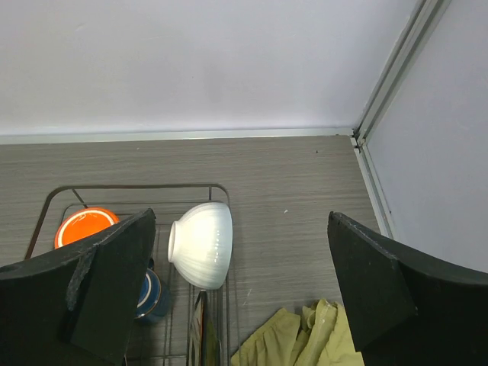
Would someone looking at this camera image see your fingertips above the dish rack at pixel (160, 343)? yes
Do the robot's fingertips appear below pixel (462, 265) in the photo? no
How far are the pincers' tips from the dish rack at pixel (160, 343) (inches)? 13.7
